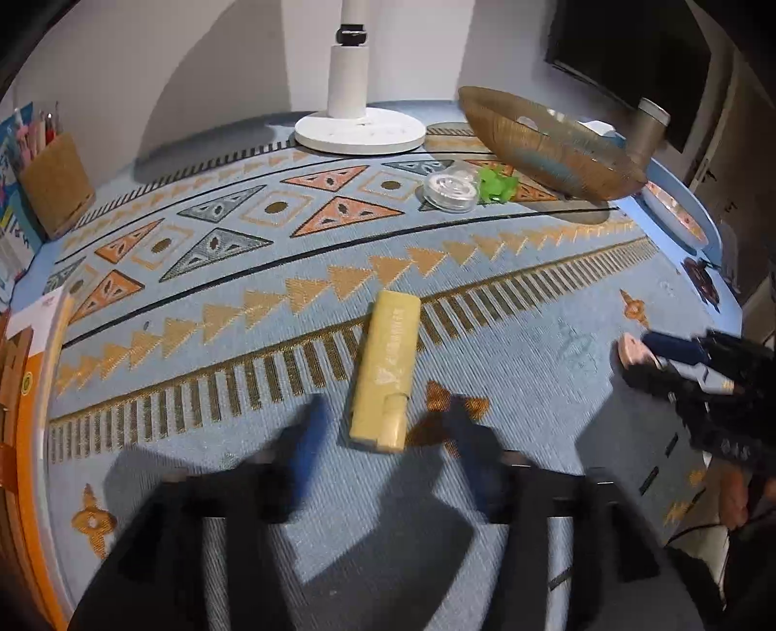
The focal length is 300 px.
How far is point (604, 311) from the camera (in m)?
0.181
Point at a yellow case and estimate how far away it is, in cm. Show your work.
Location: (385, 368)
Opposite edges: (358, 368), (414, 374)
Size in the image = √((414 - 358)² + (374 - 368)²) = 56 px
Real size ≈ 2.5 cm
Distance from the camera = focal length × real size / size in the image = 300 × 2.5 / 56 = 13.4 cm
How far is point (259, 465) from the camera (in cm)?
7.8
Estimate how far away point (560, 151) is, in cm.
20.1
